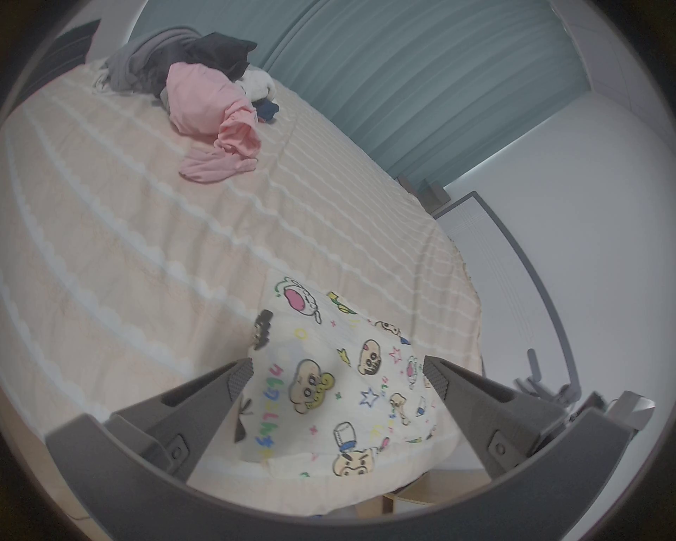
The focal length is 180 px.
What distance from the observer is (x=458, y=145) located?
46.03 inches

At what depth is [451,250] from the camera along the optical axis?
2.811ft

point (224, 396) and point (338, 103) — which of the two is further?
point (338, 103)

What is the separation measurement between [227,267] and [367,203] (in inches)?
19.92

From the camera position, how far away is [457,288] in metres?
0.633

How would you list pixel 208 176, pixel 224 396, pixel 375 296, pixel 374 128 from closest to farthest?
pixel 224 396
pixel 208 176
pixel 375 296
pixel 374 128

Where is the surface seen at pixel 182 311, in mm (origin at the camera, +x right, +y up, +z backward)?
(-145, -39, -137)

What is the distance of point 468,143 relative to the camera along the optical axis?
1.135 meters

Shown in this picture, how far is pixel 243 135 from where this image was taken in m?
0.236

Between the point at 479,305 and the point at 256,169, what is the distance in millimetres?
964

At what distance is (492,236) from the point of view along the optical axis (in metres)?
0.931

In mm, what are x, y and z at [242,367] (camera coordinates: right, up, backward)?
(-52, -53, -85)

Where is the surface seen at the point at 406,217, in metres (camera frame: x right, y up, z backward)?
(0.336, 0.256, -0.835)

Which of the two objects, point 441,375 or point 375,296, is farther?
point 375,296

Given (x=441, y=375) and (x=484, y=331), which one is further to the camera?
(x=484, y=331)

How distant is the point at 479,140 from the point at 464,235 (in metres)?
0.917

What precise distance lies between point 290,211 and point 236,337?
0.223m

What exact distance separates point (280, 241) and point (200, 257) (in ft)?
0.378

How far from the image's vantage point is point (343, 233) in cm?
39.0

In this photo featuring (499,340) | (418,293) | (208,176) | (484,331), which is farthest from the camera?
(484,331)

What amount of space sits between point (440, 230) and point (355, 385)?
96.7cm

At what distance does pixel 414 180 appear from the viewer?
1525 millimetres

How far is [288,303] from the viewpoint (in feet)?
0.598
